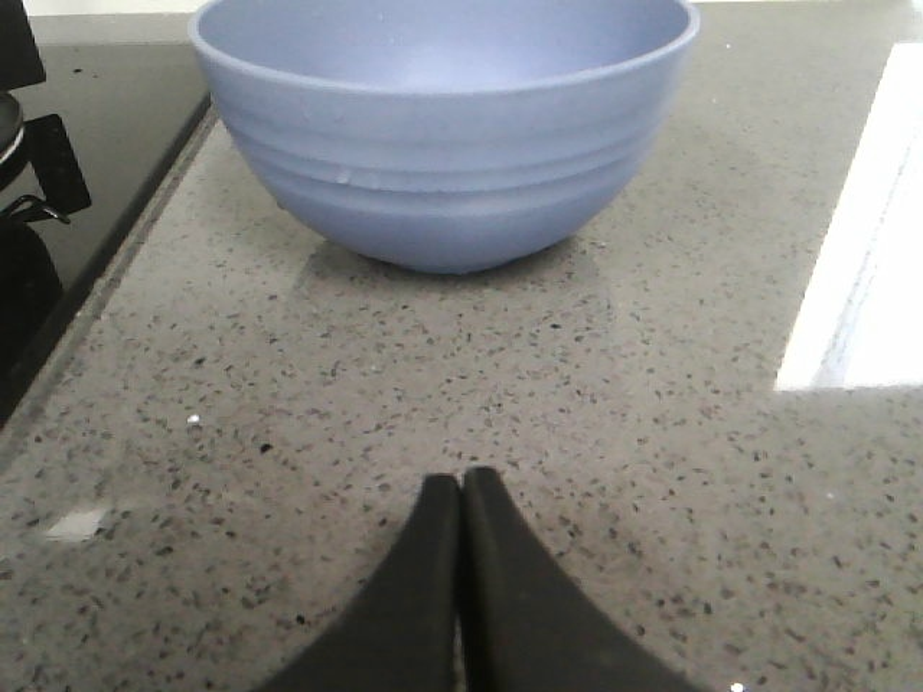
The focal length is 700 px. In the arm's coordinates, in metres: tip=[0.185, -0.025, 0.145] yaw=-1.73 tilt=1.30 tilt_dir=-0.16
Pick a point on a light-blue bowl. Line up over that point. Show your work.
Light-blue bowl: pixel (443, 136)
Spot straight below the gripper: (476, 627)
Error right in the picture: about -0.003 m
Error up in the picture: about 0.089 m
Picture right, in the arm's axes = (cos(yaw), sin(yaw)) = (cos(-1.73), sin(-1.73)) = (-0.159, -0.987)
Picture up, in the arm's axes = (-sin(yaw), cos(yaw)) = (0.987, -0.159)
Move = error right * picture right + error up * picture up = -0.003 * (-0.159, -0.987) + 0.089 * (0.987, -0.159) = (0.088, -0.011) m
Target = tip + move = (0.185, -0.025) + (0.088, -0.011) = (0.273, -0.036) m
Distance to move = sqrt(0.088^2 + (-0.011)^2) = 0.089 m
Already lined up (within 0.02 m)? 0.089 >= 0.02, so no
